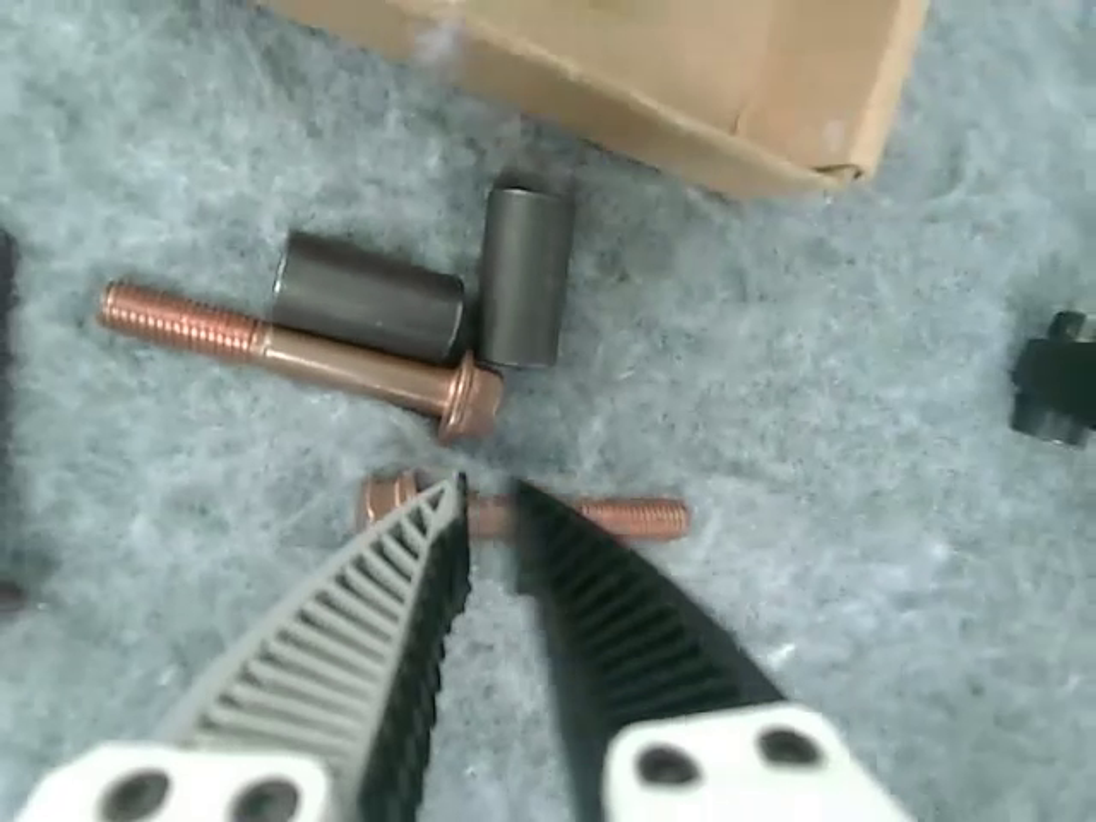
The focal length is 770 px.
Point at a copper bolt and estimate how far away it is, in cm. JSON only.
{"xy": [463, 394], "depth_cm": 15.0}
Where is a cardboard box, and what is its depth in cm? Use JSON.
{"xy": [750, 98], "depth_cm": 16.1}
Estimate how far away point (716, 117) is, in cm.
16.0
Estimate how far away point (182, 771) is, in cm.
7.1
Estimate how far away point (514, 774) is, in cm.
17.1
